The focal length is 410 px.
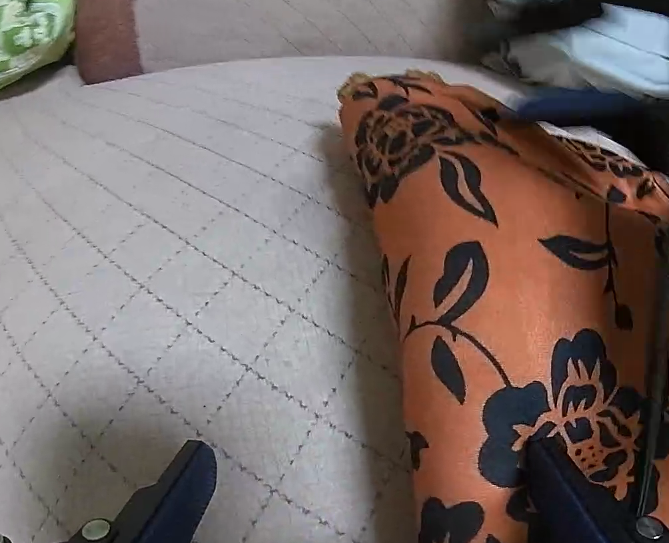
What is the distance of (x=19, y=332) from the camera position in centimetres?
16.2

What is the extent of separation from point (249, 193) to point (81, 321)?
118 mm

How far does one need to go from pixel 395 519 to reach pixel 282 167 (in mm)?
209

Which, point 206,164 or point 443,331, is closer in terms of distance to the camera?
point 443,331

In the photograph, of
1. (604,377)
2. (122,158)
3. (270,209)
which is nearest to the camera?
(604,377)

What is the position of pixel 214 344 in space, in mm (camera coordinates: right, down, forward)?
(-51, 30, 167)

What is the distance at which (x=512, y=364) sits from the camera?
4.39 inches

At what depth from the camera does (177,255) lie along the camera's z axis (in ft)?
0.653

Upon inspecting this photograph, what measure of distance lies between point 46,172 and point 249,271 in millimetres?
211

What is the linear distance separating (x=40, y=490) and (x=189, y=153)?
0.737 ft

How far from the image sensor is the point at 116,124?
0.303 meters

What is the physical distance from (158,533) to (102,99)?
41.9 cm

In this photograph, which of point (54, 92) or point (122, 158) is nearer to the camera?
point (122, 158)

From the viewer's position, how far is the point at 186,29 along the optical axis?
0.399 m

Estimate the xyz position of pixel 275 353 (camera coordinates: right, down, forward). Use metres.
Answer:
(-0.025, 0.033, 0.166)

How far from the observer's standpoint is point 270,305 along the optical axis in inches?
7.14

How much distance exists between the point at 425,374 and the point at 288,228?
4.94 inches

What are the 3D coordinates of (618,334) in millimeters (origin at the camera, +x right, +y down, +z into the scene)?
(104, 20, 123)

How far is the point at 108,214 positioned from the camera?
8.70 inches

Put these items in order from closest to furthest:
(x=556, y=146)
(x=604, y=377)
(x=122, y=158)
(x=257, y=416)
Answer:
(x=604, y=377)
(x=257, y=416)
(x=556, y=146)
(x=122, y=158)

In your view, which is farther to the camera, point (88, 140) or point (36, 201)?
point (88, 140)

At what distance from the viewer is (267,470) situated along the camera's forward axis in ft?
0.436

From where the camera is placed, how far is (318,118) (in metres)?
0.304
